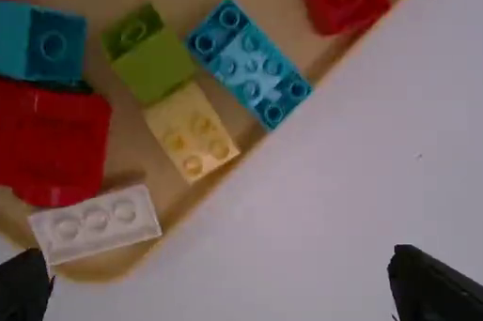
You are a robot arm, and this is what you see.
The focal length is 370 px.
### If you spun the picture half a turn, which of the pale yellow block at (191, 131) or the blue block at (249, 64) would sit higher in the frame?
the pale yellow block

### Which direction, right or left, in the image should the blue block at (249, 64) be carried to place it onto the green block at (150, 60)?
left

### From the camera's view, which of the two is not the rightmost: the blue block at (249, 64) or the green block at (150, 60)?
the green block

